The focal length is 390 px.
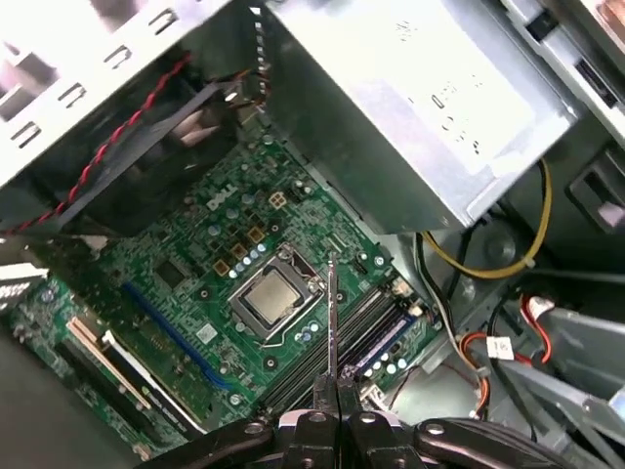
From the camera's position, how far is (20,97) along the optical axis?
0.27 metres

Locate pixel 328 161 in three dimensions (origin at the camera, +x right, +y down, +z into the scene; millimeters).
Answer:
(12, -56, 277)

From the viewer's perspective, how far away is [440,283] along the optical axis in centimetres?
33.3

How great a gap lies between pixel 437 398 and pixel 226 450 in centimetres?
29.4

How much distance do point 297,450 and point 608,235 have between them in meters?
0.26

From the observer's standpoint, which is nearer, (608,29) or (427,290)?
(608,29)

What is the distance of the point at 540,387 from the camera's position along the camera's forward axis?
22.0 centimetres

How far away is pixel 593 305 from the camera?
0.24 m

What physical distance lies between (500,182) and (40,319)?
0.32 m

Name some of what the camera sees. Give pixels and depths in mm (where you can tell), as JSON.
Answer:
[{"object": "ram", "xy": [332, 321]}, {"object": "metal power supply box", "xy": [420, 107], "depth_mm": 174}, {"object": "processor socket", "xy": [274, 299], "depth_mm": 301}]

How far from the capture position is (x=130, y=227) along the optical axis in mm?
231

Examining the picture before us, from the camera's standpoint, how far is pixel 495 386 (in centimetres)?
30.2

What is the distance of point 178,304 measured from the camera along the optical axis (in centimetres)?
29.9

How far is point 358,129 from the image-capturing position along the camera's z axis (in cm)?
19.0

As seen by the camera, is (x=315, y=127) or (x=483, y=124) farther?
(x=315, y=127)

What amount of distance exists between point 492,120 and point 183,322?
0.25 m

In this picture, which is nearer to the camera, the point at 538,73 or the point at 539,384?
the point at 538,73

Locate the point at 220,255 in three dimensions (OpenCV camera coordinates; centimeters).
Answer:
(-7.1, 1.2, 30.3)
